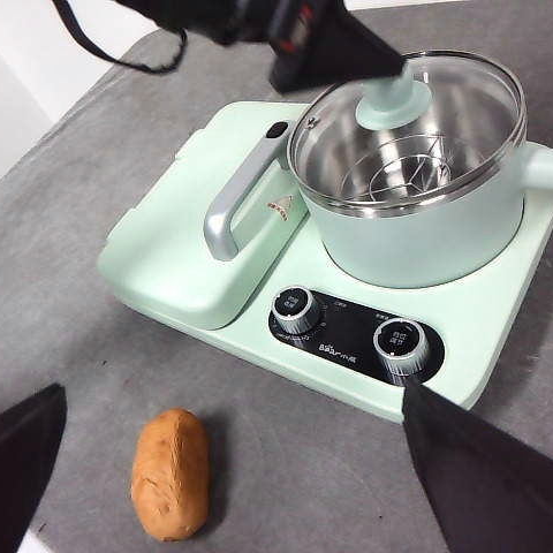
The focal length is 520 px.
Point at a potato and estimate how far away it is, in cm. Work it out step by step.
Location: (169, 492)
Endpoints: (133, 474), (209, 474)
Apparent size = 209 - 133 = 76 px
Actual size: about 5.8 cm
Distance from the camera = focal length * actual size / apparent size = 520 * 5.8 / 76 = 39.7 cm
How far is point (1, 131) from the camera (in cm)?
152.9
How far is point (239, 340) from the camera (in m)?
0.417
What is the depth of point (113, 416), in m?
0.492
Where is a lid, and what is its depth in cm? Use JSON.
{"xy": [402, 144], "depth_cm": 38.5}
